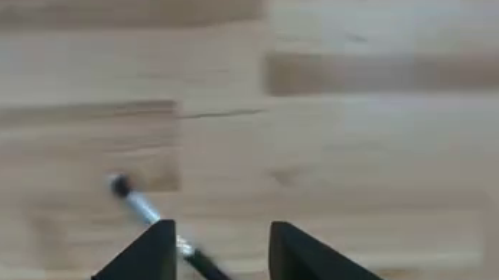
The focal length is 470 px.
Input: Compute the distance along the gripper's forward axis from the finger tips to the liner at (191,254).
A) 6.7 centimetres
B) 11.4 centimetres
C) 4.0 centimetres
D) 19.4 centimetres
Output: B
